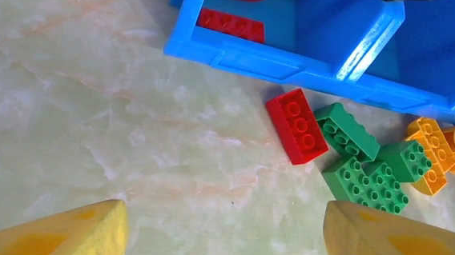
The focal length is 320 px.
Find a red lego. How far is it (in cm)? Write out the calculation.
Position in the image: (294, 120)
Edge pixels: (282, 95), (311, 159)
Size in the image = sqrt((311 - 282)^2 + (159 - 95)^2) = 70 px
True size: about 6.4 cm
Distance = focal length * true size / size in the image = 320 * 6.4 / 70 = 29.3 cm
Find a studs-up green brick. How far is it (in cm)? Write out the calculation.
Position in the image: (345, 134)
Edge pixels: (320, 109), (371, 161)
Size in the image = sqrt((371 - 320)^2 + (161 - 109)^2) = 73 px
True size: about 6.9 cm
Distance = focal length * true size / size in the image = 320 * 6.9 / 73 = 30.2 cm
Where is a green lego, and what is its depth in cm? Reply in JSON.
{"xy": [393, 200], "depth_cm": 30.7}
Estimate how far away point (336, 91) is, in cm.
29.6
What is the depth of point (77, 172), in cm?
22.6
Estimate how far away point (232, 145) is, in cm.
27.9
